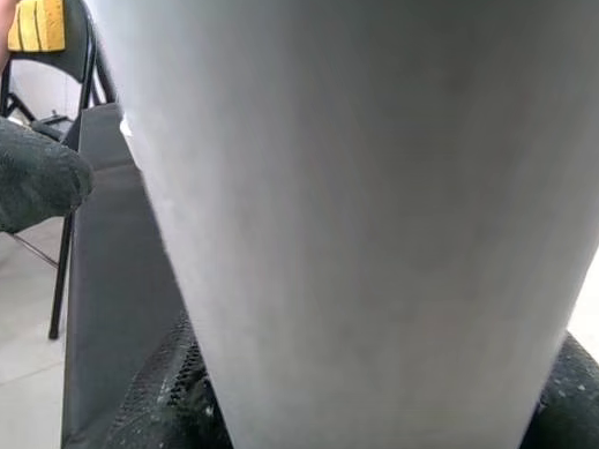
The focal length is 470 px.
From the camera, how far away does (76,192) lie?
0.361 feet

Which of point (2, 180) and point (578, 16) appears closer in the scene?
point (578, 16)

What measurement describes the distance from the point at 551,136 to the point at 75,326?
0.357 metres

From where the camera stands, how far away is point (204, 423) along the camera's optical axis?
6.1cm

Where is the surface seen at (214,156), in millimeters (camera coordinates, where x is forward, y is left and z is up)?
(45, 8, 7)

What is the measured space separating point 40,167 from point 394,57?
93 millimetres

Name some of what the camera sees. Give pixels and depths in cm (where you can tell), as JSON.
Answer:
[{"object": "leg", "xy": [377, 178], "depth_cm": 4.3}, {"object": "folding chair", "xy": [76, 38]}]

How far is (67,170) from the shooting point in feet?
0.354

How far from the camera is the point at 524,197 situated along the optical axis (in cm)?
4.4

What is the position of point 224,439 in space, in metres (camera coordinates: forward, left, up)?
(0.063, 0.010, -0.028)

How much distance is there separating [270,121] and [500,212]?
23 millimetres

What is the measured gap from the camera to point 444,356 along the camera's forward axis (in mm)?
52

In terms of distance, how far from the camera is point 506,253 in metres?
0.046

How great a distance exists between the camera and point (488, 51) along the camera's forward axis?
38mm

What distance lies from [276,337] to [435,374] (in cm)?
1.9

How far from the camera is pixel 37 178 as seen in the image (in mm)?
106

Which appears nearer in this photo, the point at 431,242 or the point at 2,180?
the point at 431,242

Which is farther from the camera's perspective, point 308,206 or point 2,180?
point 2,180
